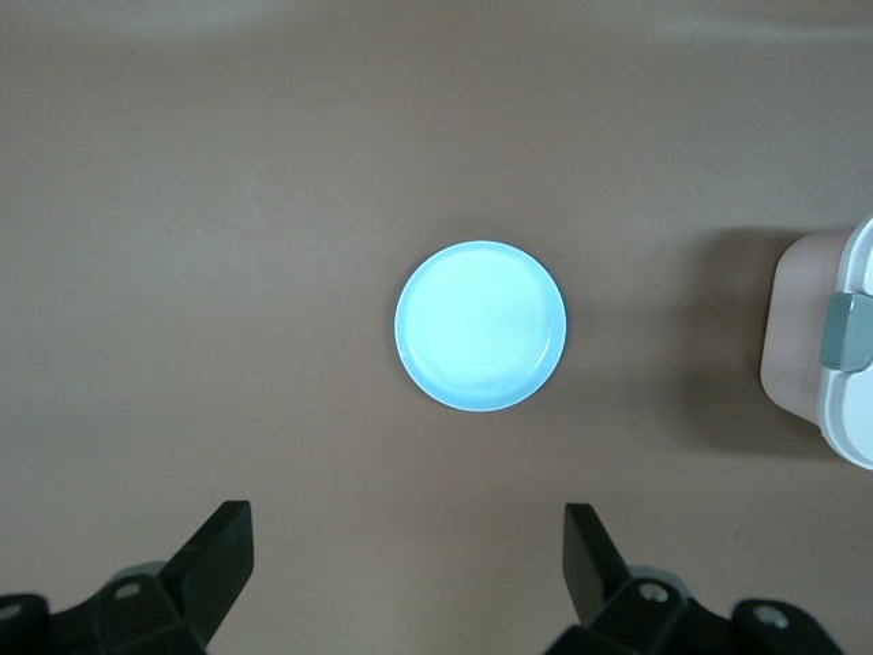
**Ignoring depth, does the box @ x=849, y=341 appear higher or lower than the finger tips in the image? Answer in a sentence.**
In the image, the box @ x=849, y=341 appears higher than the finger tips.

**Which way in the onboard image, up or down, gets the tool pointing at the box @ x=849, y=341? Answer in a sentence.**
Shift up.

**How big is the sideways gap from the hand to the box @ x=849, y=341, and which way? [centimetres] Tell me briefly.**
Should be 34.8 cm right.

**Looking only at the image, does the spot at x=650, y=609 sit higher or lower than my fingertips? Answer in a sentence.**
In the image, the spot at x=650, y=609 appears lower than the fingertips.

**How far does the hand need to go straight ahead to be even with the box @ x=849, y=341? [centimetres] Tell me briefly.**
Looks like 27.3 cm.

